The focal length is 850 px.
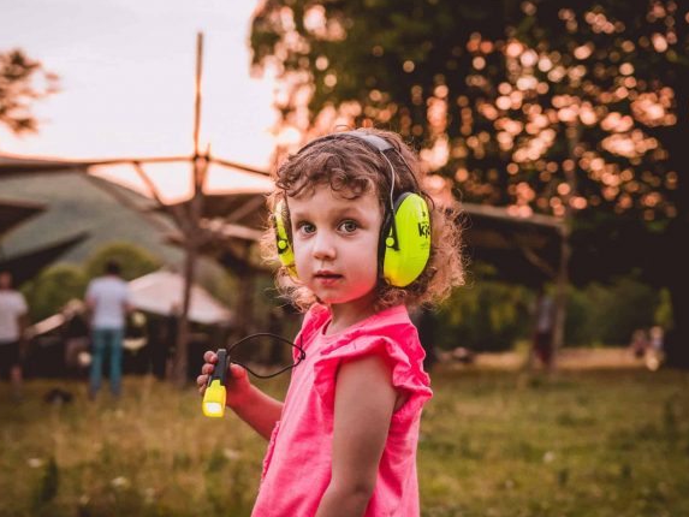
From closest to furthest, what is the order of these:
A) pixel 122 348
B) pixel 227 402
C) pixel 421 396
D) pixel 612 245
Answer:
pixel 421 396
pixel 227 402
pixel 612 245
pixel 122 348

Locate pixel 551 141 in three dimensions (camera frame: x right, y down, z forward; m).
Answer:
(2.59, -1.47, 10.70)

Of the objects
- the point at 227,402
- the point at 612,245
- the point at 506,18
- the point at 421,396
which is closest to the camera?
the point at 421,396

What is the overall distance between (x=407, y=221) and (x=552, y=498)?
4.45 metres

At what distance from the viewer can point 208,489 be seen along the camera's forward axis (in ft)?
17.1

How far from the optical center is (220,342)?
57.4 feet

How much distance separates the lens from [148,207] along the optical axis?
51.1 feet

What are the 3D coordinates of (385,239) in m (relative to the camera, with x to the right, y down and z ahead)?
(0.08, -0.04, 1.75)

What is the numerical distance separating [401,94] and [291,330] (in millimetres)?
7874

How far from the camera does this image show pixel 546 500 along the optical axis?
5593 millimetres

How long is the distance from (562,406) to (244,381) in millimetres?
9310

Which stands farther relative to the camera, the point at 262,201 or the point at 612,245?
the point at 262,201

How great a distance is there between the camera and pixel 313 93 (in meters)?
18.8

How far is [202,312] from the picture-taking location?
20365 millimetres

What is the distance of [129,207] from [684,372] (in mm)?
12757

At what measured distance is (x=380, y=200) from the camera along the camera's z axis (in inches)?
69.3

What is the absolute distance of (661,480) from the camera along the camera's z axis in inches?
246

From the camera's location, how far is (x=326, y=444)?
171 cm

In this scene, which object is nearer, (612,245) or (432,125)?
(612,245)

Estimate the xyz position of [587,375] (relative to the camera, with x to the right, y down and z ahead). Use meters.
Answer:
(4.96, 2.39, 17.44)

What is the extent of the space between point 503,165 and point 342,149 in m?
16.1

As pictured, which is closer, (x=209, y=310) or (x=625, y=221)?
(x=625, y=221)

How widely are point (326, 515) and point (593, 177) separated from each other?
598 inches
